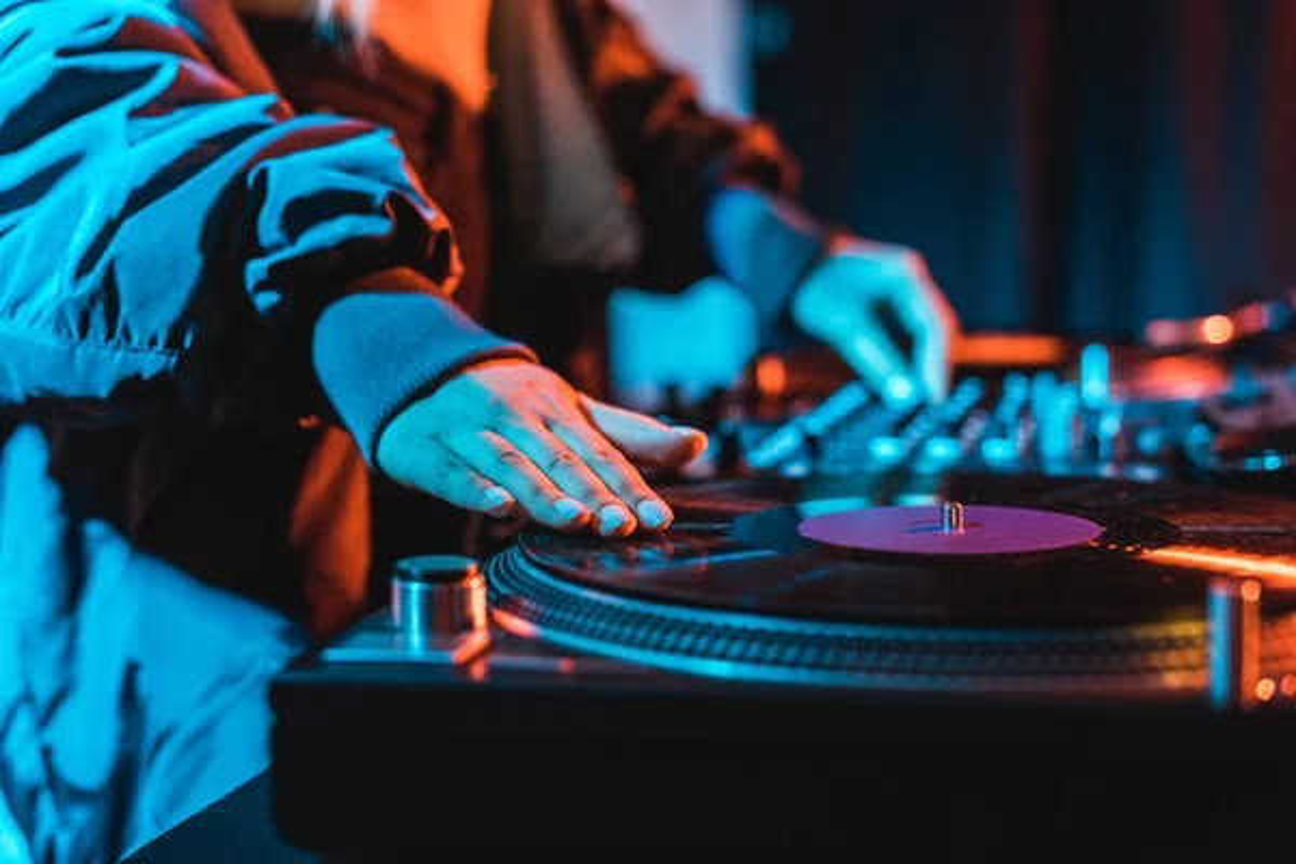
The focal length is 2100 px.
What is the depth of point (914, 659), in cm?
57.4
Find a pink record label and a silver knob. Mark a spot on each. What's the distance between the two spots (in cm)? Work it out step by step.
Pink record label: pixel (951, 541), depth ≈ 69.8 cm
Silver knob: pixel (1234, 642), depth ≈ 54.7 cm
Gap in the image plane ≈ 5.5 cm
Depth gap = 69.8 − 54.7 = 15.1 cm
Total distance = √(gap in the image plane² + depth gap²) = √(5.5² + 15.1²) = 16.1 cm
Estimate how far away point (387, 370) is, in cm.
71.7
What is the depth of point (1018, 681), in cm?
56.6
